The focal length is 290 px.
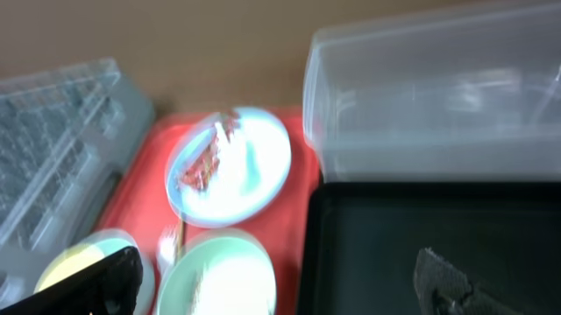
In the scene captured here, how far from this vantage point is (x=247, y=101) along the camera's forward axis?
511 mm

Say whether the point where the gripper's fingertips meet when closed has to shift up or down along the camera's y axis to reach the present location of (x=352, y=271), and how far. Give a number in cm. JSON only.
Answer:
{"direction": "down", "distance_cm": 8.3}

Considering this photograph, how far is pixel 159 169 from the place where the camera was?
1.499 ft

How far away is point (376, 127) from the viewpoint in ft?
1.285

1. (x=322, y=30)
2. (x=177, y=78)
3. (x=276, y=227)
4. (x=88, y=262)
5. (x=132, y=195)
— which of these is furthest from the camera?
(x=177, y=78)

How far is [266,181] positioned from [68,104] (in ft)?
1.554

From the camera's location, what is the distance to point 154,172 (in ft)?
1.497

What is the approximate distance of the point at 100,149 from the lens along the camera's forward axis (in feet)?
1.444

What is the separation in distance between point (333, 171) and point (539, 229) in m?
0.202

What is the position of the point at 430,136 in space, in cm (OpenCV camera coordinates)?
(13.4, -1.7, 24.7)

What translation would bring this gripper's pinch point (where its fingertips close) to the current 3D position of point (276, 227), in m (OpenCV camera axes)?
(-0.001, 0.051, 0.249)

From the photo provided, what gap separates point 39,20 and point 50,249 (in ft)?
1.589

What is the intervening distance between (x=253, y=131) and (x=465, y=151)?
276 millimetres

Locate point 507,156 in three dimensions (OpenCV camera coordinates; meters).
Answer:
(0.206, -0.001, 0.253)

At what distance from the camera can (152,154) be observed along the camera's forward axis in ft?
1.586

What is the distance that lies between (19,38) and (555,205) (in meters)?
0.937

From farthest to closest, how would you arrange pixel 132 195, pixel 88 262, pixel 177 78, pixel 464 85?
pixel 177 78, pixel 132 195, pixel 464 85, pixel 88 262

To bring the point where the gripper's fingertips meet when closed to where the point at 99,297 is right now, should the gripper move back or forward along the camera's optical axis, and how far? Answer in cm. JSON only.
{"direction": "back", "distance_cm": 2.2}

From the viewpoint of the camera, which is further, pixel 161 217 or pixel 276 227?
pixel 161 217

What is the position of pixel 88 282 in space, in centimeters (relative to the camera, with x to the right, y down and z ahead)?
(-4.6, 3.1, 6.9)

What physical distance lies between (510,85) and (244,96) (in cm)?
39.7

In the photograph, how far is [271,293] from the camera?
286 millimetres

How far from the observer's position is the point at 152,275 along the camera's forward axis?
338 mm

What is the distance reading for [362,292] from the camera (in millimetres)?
275

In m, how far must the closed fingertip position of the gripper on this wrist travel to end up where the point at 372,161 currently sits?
0.216

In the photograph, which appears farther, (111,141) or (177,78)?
(177,78)

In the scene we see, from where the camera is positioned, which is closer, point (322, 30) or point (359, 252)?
point (359, 252)
